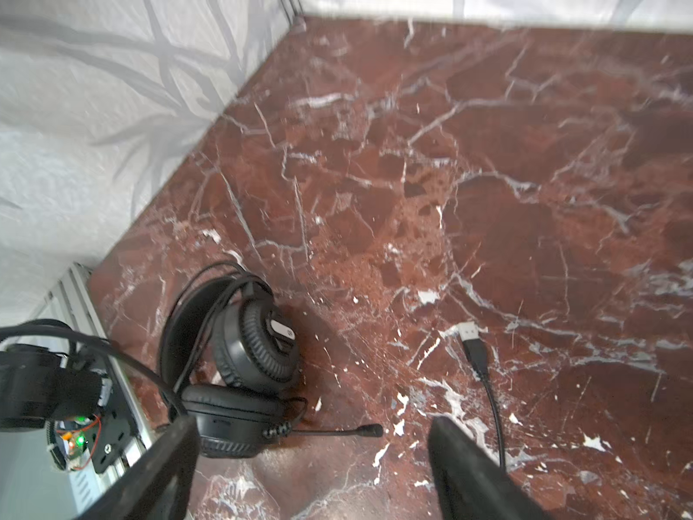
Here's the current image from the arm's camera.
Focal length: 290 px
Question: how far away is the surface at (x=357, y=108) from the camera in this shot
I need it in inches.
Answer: Somewhere near 18.5 inches.

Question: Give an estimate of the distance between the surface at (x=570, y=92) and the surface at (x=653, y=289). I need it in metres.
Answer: 0.222 metres or so.

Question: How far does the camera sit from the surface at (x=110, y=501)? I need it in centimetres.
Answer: Approximately 5.5 centimetres.

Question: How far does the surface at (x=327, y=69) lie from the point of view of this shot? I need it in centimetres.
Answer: Approximately 53.3 centimetres.

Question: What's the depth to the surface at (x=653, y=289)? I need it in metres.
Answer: The surface at (x=653, y=289) sits about 0.276 metres away.

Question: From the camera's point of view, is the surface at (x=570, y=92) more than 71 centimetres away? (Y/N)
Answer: N

